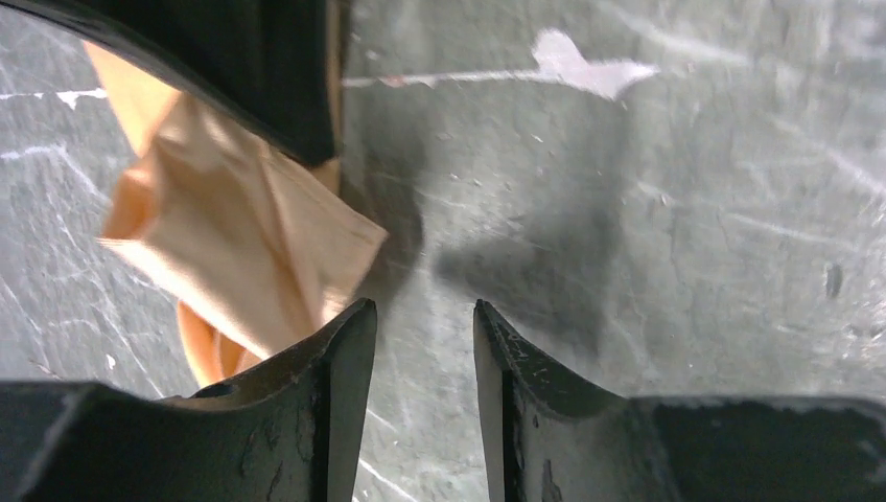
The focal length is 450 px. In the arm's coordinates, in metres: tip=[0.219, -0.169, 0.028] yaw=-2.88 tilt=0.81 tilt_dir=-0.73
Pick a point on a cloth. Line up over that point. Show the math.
Cloth: pixel (232, 224)
Going straight down, the gripper lands at: (450, 291)
Error right in the image ≈ -0.045 m
Error up in the image ≈ 0.028 m
Image right, in the arm's axes = (cos(yaw), sin(yaw)) = (cos(-2.88), sin(-2.88)) = (-0.966, -0.259)
Image up, in the arm's axes = (-sin(yaw), cos(yaw)) = (0.259, -0.966)
Move = error right × image right + error up × image up = -0.045 × (-0.966, -0.259) + 0.028 × (0.259, -0.966) = (0.051, -0.015) m
New position = tip + move = (0.219, -0.169) + (0.051, -0.015) = (0.270, -0.184) m
Distance to move = √(0.051² + (-0.015)²) = 0.053 m
Lined up before the move (within 0.02 m)? 0.053 ≥ 0.02, so no
